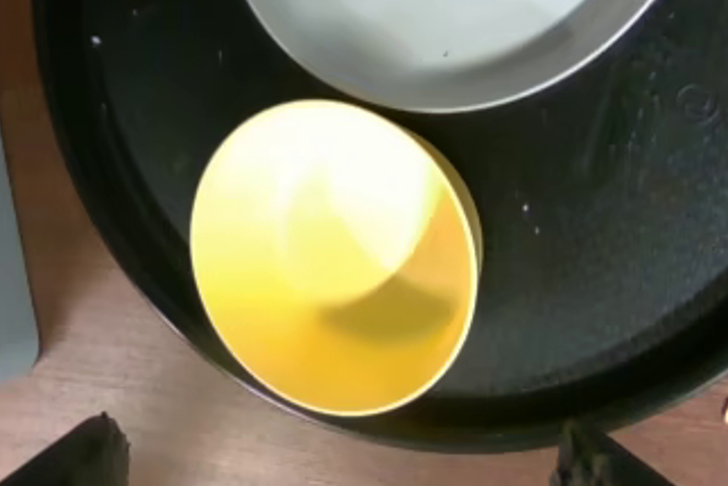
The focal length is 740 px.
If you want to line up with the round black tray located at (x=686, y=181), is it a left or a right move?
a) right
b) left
a) right
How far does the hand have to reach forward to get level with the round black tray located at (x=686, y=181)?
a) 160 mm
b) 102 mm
a) 160 mm
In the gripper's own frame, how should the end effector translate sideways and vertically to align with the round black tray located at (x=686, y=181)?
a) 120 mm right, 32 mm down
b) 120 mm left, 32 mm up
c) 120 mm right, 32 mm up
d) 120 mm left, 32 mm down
a) 120 mm right, 32 mm down
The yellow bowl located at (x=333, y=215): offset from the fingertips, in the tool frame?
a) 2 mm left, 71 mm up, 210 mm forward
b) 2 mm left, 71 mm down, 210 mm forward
b) 2 mm left, 71 mm down, 210 mm forward
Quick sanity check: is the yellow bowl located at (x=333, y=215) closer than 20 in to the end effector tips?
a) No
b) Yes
b) Yes
